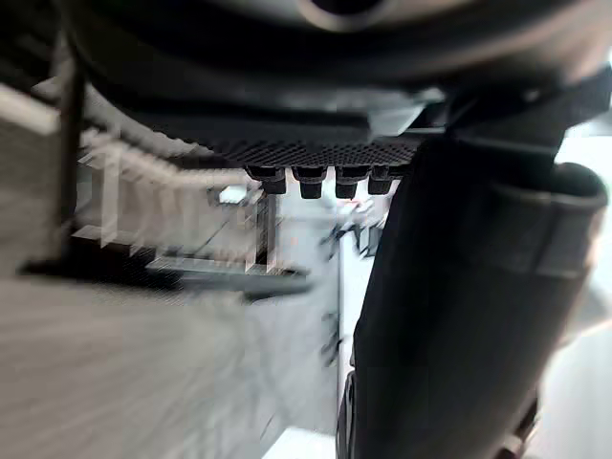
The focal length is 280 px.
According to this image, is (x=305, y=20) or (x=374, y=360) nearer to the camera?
(x=305, y=20)

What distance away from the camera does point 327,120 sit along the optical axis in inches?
2.07

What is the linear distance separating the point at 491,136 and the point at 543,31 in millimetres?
14

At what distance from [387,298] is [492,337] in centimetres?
1.9

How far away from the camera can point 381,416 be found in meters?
0.06

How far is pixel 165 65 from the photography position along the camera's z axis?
4.5 cm

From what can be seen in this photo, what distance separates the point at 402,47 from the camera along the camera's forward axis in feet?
0.13

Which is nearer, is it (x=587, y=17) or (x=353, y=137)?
(x=587, y=17)

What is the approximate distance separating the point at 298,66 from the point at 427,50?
0.02 m

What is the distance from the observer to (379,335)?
0.06 metres

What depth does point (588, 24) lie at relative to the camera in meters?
0.04

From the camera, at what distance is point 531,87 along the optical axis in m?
0.04

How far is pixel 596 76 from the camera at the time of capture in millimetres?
39

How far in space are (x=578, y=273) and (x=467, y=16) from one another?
0.04 m

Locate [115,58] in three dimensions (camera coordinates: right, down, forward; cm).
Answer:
(-3.3, -3.0, 4.5)

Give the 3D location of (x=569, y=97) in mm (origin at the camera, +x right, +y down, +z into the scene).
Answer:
(37, -22, 42)

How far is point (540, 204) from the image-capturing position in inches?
1.68

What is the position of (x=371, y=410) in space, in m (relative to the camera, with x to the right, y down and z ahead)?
(0.011, 0.037, 0.064)

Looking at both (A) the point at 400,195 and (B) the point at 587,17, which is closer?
(B) the point at 587,17
